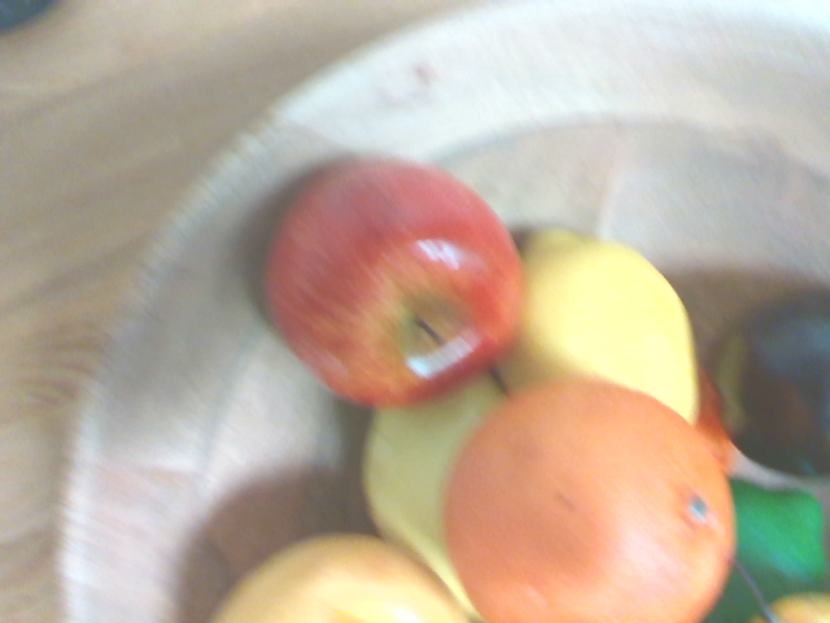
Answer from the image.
- Give your best guess for how wide the red apple at x=396, y=284 is. Answer in centimeters. A rough figure will do.
- About 8 cm, judging by the image.
- Quick one: depth of the red apple at x=396, y=284 in centimeters? A rough figure will do.
- Roughly 21 cm from the viewpoint.
- From where this photo was taken, how far away is the orange at x=589, y=513 in centimeters? A rough figure will do.
- About 19 cm.
